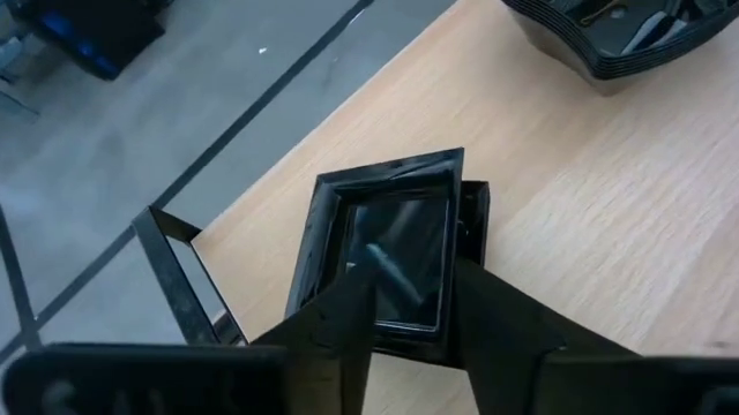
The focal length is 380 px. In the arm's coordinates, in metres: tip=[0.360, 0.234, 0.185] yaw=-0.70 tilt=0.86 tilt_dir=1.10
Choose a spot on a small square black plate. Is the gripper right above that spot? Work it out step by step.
Small square black plate: pixel (393, 249)
Going straight down, the gripper lands at: (407, 276)
Gap right in the picture ≈ -0.004 m
Gap up in the picture ≈ 0.008 m
Picture right, in the arm's axes = (cos(yaw), sin(yaw)) = (cos(-0.70), sin(-0.70)) = (0.765, -0.644)
Picture up, in the arm's axes = (-sin(yaw), cos(yaw)) = (0.644, 0.765)
Move = gap right · picture right + gap up · picture up = -0.004 · (0.765, -0.644) + 0.008 · (0.644, 0.765) = (0.002, 0.009) m
Goal = tip + move = (0.360, 0.234) + (0.002, 0.009) = (0.362, 0.243) m
Length of the move = √(0.002² + 0.009²) = 0.009 m
Lined up (within 0.02 m)? 0.009 < 0.02, so yes
